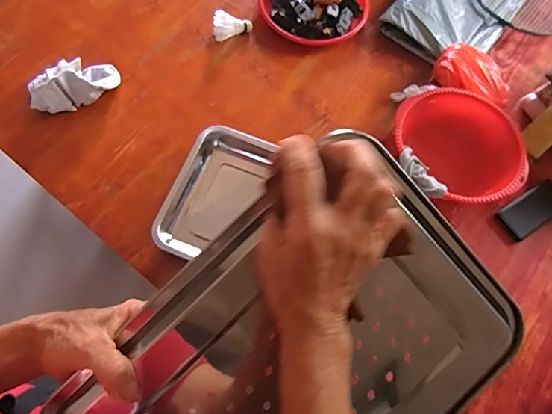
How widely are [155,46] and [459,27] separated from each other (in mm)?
701

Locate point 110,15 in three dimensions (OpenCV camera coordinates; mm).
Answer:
(-378, -437, 963)

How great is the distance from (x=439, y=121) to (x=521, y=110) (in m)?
0.240

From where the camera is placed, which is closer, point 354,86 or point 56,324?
point 56,324

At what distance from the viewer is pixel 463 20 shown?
1.033 meters

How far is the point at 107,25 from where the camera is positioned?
950mm

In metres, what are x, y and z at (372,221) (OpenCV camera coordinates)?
(0.064, 0.009, 0.302)

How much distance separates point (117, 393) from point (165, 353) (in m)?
0.267

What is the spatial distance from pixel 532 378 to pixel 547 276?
180mm

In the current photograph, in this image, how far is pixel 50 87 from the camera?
81.3 cm

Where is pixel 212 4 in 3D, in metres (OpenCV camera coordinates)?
(-0.150, -0.481, 1.012)

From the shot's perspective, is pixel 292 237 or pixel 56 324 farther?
pixel 56 324

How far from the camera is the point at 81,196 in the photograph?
0.808 meters

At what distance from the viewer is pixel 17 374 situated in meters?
0.354

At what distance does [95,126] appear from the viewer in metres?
0.868

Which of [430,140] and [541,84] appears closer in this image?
[430,140]

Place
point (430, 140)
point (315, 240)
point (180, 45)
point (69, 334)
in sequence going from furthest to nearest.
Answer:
point (180, 45)
point (430, 140)
point (69, 334)
point (315, 240)

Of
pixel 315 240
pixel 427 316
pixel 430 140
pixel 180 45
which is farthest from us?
pixel 180 45

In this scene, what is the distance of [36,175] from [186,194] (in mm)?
297

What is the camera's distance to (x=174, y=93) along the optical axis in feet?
2.980

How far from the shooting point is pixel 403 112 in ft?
2.821

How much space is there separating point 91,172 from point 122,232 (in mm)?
139

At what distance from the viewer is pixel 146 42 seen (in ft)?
3.124
